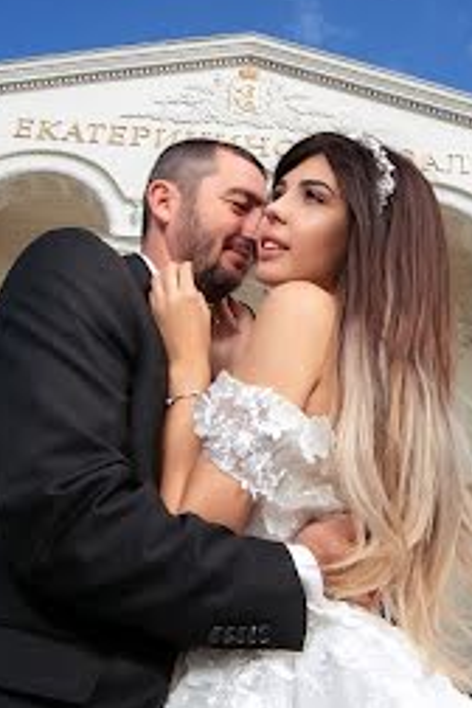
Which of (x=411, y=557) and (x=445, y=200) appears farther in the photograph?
(x=445, y=200)

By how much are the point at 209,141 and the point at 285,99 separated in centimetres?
1163

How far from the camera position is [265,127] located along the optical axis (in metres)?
12.4

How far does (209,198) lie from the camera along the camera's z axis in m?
1.77

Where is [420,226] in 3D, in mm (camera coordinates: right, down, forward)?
(438, -308, 1727)

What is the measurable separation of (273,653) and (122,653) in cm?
24

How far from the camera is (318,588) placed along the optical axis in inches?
47.9

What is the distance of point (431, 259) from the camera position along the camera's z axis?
1692mm

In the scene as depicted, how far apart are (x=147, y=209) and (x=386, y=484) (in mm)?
892

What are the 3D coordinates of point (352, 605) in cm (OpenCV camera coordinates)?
(22, 46, 135)

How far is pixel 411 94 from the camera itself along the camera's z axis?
12818mm

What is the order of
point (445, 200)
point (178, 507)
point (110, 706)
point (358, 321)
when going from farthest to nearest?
1. point (445, 200)
2. point (358, 321)
3. point (178, 507)
4. point (110, 706)

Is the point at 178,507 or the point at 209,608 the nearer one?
the point at 209,608

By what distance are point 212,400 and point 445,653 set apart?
67cm

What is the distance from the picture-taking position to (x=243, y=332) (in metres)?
1.93

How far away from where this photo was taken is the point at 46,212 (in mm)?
12457

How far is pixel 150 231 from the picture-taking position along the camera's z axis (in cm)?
181

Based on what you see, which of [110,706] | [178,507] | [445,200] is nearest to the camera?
[110,706]

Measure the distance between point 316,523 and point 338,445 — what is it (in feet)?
0.56

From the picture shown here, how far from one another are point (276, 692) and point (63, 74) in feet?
42.5

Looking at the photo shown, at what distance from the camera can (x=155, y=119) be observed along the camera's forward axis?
12.3 metres

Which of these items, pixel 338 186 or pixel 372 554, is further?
pixel 338 186

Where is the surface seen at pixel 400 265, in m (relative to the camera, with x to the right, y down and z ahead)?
(0.37, -0.20, 1.64)
